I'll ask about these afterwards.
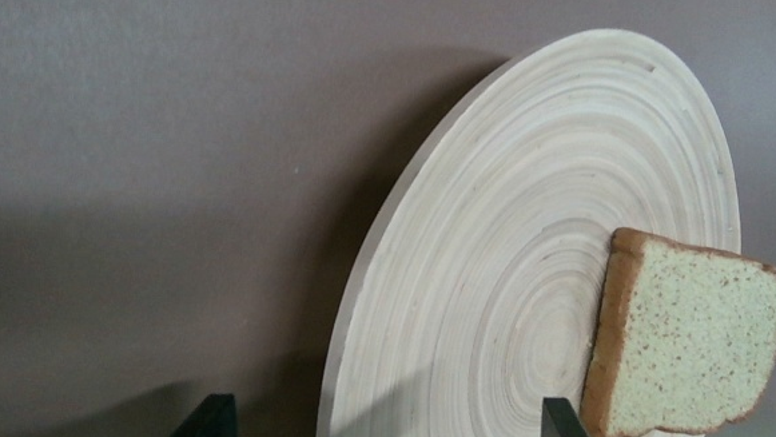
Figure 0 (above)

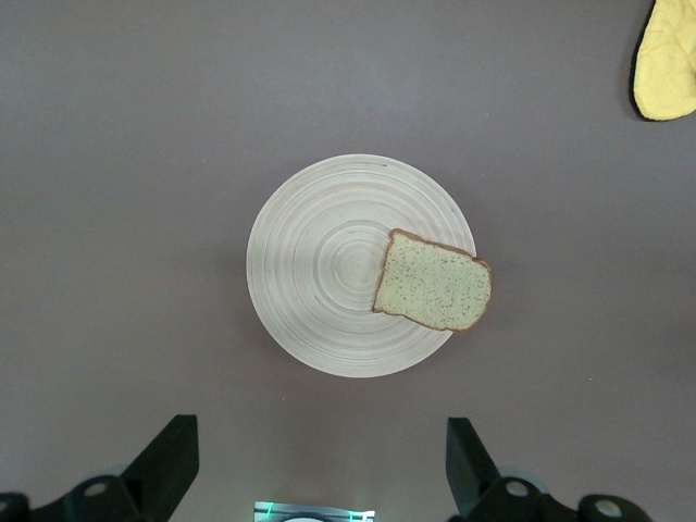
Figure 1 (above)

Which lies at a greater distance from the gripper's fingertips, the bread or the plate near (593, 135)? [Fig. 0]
bread

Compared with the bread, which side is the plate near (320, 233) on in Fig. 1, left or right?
left

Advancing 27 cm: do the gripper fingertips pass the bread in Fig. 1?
No.

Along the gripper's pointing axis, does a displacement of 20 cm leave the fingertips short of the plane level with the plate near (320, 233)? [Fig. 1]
Yes.

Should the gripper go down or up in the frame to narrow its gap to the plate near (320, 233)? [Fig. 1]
up

